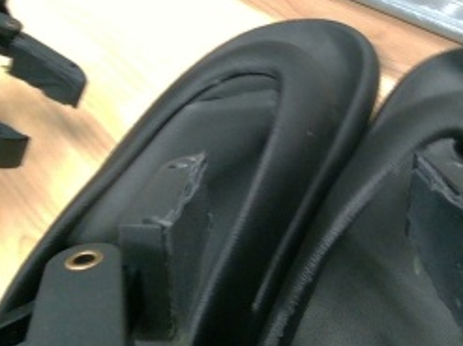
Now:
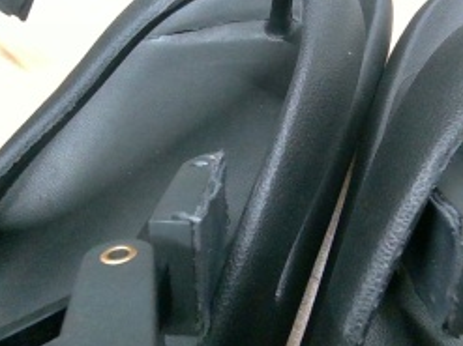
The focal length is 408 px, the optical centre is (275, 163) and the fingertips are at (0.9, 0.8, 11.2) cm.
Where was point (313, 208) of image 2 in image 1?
[290, 235]
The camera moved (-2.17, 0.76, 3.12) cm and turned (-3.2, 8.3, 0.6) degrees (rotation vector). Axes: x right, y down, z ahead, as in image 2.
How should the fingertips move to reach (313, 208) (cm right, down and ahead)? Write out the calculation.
In image 1: (290, 235)
Lens distortion: small
Without the rotation = (290, 235) rotated by (3.2, -8.3, -0.6) degrees = (231, 212)
Parallax in x = 231 - 313 = -82 px
Pixels from centre = 231 - 275 = -44 px
Depth = (focal length * move right - pixels from centre * move ahead) / parallax = (408 * (-2.17) - (-44) * 3.12) / (-82) = (-885.36 - (-137.28)) / (-82) = -748.08 / (-82) = 9.1 cm
Right of the camera = (x - centre x) * depth / focal length = (313 - 275) * 9.1 / 408 = 0.8 cm
Down from the camera = (y - centre y) * depth / focal length = (208 - 163) * 9.1 / 408 = 1.0 cm
Offset = (right, down, depth) - fingertips = (0.8, 1.0, 9.1) - (0.9, 0.8, 11.2) = (-0.1, 0.2, -2.1) cm
Between the fingers? yes
